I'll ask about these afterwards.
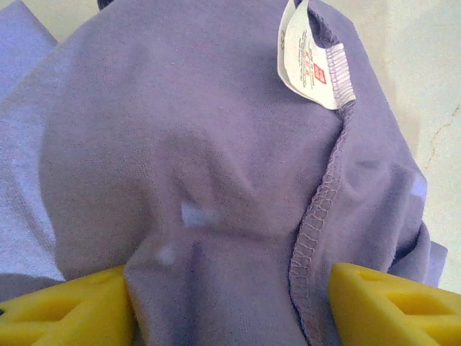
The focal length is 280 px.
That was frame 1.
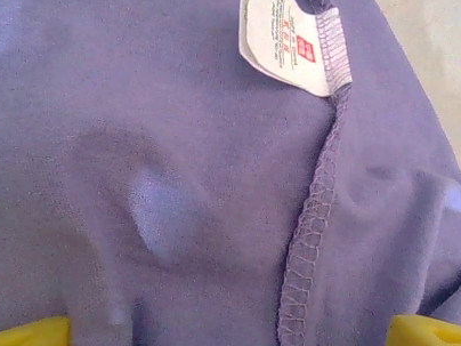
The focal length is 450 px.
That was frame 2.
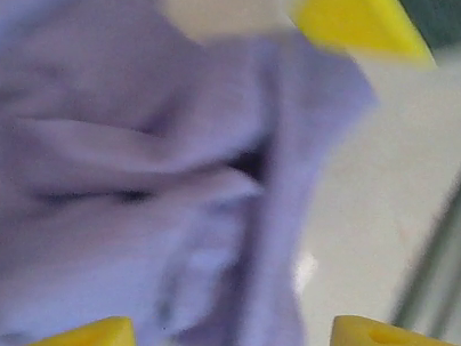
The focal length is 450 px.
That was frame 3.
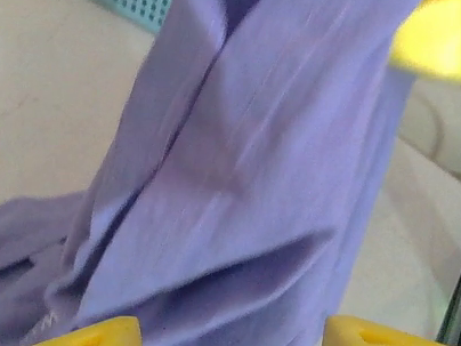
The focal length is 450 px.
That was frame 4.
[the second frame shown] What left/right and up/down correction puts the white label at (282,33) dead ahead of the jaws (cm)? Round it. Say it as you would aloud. right by one centimetre, up by five centimetres
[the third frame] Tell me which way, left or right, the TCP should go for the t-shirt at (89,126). left
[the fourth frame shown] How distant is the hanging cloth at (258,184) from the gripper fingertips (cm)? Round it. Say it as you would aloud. four centimetres
